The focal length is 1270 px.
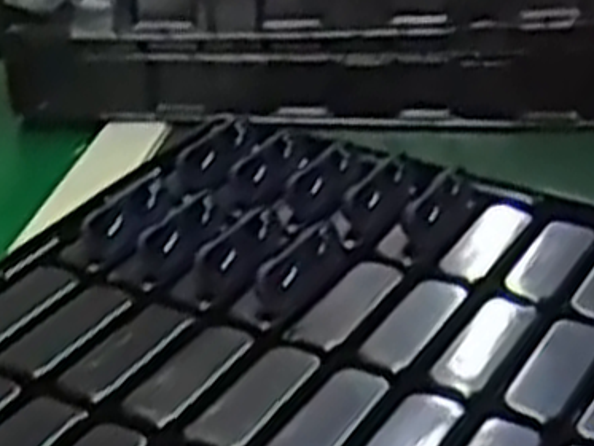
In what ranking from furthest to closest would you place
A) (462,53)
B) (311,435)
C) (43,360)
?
1. (462,53)
2. (43,360)
3. (311,435)

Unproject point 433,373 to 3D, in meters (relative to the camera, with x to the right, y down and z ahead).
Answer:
(0.053, 0.059, 0.497)

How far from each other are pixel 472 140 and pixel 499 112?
0.03 metres

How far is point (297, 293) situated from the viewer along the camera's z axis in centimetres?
53.6

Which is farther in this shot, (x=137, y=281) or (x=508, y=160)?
(x=508, y=160)

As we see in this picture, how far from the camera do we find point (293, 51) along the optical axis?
2.608ft

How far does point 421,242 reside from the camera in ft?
1.87

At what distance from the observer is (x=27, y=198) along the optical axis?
850mm

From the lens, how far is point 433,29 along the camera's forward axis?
77.9 cm

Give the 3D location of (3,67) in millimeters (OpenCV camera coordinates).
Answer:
(-189, -100, 820)

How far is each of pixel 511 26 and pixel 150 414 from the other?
405 millimetres

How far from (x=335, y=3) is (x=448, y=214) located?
0.762ft

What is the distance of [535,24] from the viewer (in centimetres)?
77.6

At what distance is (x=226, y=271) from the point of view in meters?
0.55

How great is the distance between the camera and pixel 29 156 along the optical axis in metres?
0.84

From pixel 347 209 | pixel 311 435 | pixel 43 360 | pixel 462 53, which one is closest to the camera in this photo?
pixel 311 435

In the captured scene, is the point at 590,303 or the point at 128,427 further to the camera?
the point at 590,303

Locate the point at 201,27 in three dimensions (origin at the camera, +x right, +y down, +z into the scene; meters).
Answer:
(-0.060, -0.122, 0.789)

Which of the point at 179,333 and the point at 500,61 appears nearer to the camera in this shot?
the point at 179,333

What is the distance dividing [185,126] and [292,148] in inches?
7.19

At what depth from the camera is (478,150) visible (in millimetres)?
788

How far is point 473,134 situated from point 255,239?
0.25 metres

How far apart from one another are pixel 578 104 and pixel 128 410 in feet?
1.40
